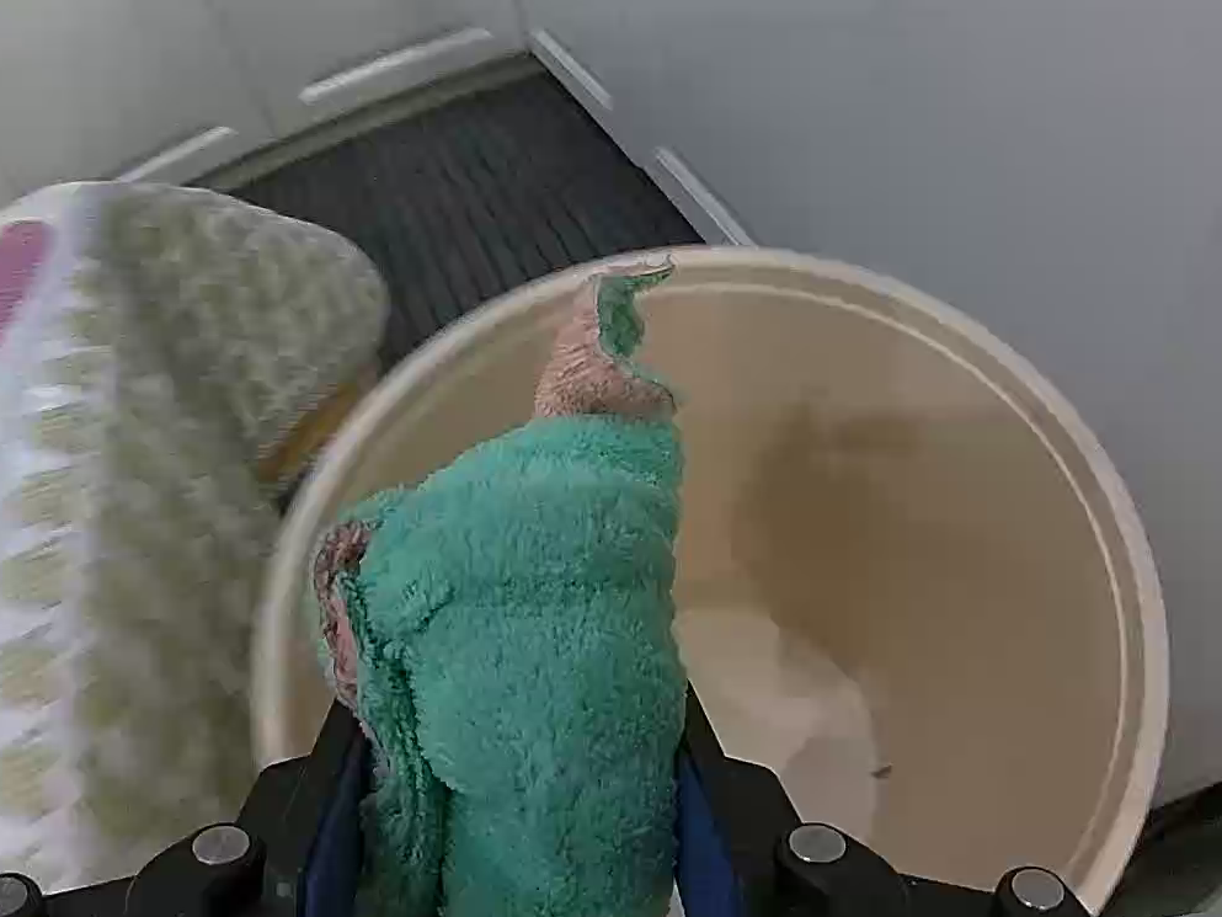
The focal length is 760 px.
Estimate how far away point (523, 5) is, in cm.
107.7
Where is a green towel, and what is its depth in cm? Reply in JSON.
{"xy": [521, 682], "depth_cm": 9.2}
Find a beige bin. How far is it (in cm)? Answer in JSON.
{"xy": [1099, 497], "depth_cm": 17.8}
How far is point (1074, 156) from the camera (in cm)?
25.4
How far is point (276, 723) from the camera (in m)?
0.193
